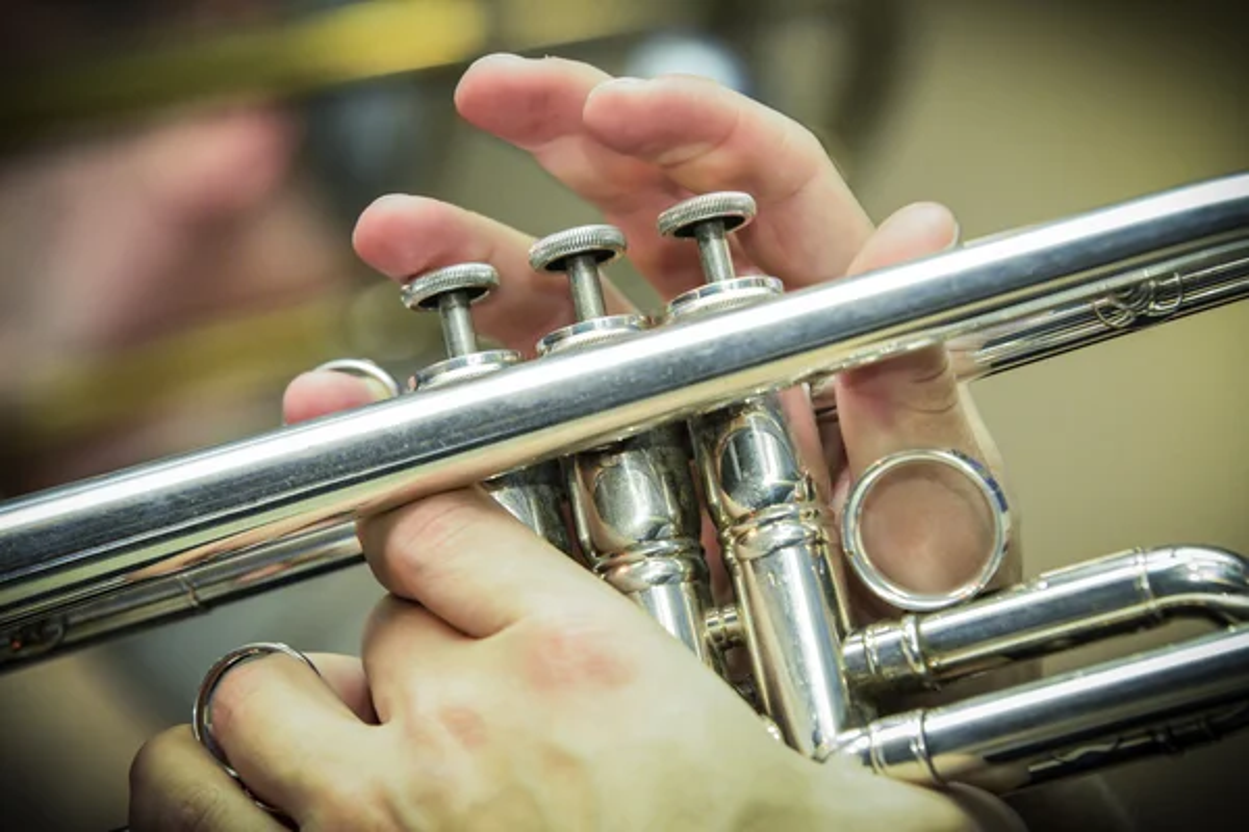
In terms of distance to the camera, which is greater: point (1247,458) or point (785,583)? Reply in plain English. Point (1247,458) is deeper.
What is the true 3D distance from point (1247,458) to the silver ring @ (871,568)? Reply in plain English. approx 5.0 inches
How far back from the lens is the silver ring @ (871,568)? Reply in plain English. 10.9 inches, roughly.
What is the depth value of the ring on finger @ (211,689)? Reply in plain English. 10.7 inches.
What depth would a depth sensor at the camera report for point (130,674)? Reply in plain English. Roughly 14.4 inches from the viewpoint.
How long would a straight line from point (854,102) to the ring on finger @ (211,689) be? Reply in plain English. About 7.6 inches.
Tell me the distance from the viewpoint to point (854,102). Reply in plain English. The camera is 14.9 inches from point (854,102).
